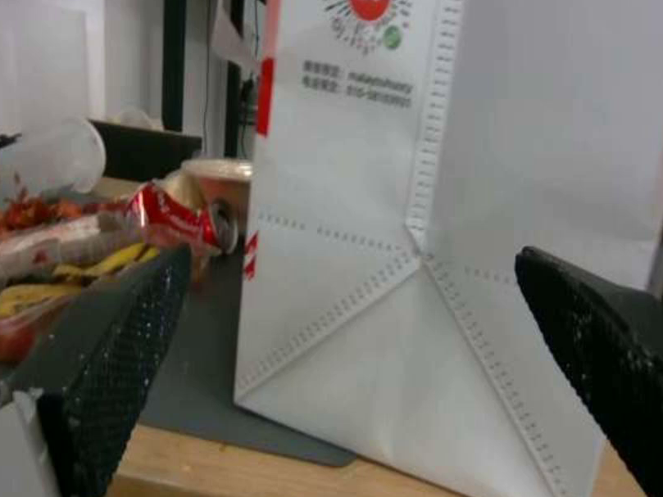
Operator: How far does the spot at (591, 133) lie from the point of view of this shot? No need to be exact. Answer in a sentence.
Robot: The camera sees the spot at (591, 133) at a depth of 17 centimetres.
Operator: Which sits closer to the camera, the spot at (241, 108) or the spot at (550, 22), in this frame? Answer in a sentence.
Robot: Depth-wise, of the spot at (241, 108) and the spot at (550, 22), the nearer is the spot at (550, 22).
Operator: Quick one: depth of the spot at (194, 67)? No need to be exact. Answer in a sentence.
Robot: Measured from the camera, the spot at (194, 67) is 119 centimetres away.
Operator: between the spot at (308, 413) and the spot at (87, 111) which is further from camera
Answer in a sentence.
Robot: Of the spot at (308, 413) and the spot at (87, 111), the one with the larger depth is the spot at (87, 111).
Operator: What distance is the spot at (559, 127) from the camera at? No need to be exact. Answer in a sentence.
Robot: The spot at (559, 127) is at a depth of 17 centimetres.
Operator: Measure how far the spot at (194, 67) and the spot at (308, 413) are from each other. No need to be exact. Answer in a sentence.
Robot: The spot at (308, 413) lies at a distance from the spot at (194, 67) of about 115 centimetres.
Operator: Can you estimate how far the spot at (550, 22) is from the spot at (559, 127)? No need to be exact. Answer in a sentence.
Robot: From the spot at (559, 127) to the spot at (550, 22) it is 3 centimetres.
